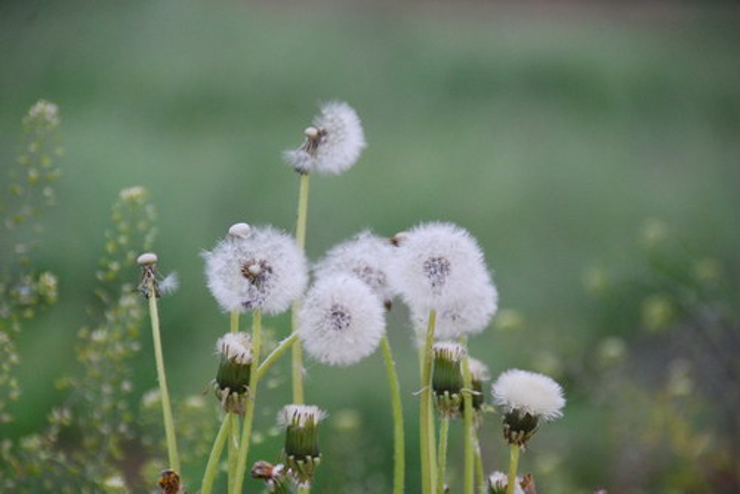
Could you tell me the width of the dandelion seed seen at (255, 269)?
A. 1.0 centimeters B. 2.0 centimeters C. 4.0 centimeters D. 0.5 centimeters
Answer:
C.
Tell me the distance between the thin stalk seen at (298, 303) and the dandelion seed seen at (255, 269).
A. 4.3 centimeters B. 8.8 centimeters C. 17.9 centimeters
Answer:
A.
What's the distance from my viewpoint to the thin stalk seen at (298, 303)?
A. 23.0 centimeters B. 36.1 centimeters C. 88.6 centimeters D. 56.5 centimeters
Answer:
D.
